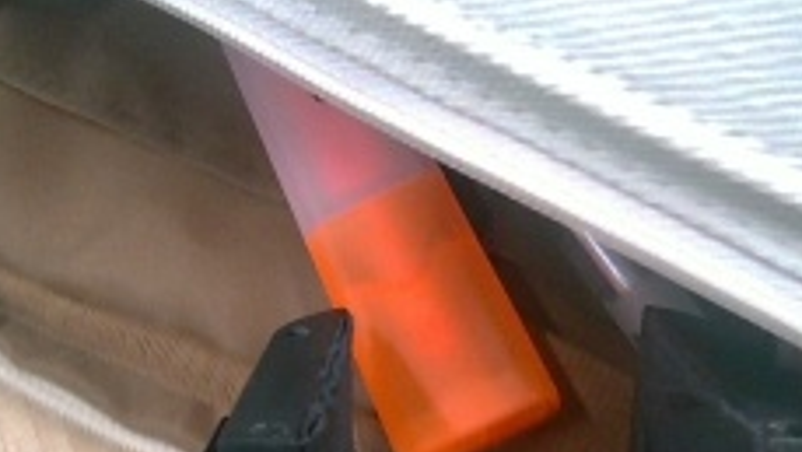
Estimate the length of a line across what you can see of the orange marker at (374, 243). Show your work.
True span: about 2.3 cm
Edges: (315, 269), (460, 207)
Apparent span = sqrt((460 - 315)^2 + (269 - 207)^2) = 158 px
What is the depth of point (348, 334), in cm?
9.4
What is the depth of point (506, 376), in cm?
9.6
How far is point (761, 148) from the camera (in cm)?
6.5
